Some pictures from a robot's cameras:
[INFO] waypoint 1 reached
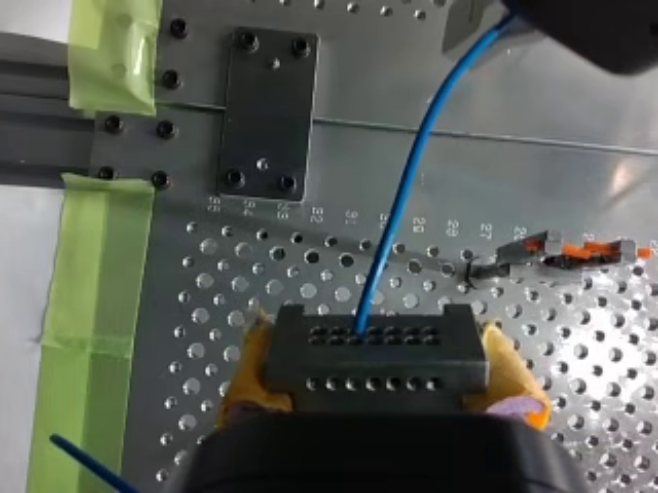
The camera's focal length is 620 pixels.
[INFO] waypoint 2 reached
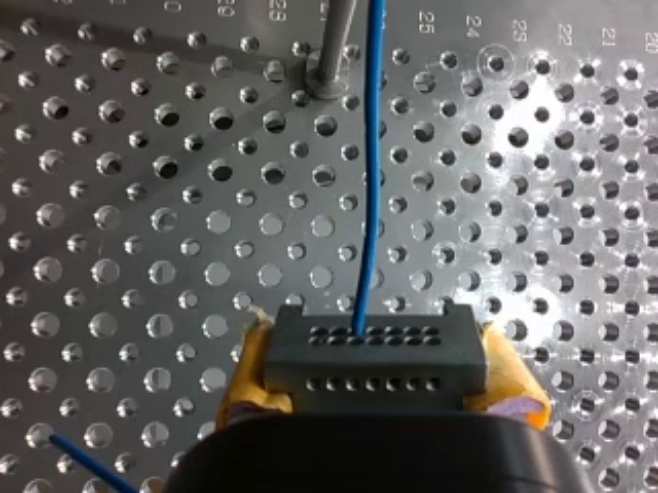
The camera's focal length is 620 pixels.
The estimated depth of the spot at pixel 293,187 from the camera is 24.4 centimetres.
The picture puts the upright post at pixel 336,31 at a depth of 20.3 centimetres.
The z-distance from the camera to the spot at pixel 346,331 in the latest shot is 12.4 centimetres.
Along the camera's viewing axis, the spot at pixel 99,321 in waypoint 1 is 35.9 centimetres out.
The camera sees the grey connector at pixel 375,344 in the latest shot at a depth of 12.1 centimetres.
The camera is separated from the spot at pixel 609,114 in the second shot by 26.0 centimetres.
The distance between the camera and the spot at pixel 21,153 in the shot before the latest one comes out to 37.7 centimetres.
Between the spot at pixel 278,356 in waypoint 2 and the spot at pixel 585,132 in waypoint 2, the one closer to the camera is the spot at pixel 278,356 in waypoint 2.
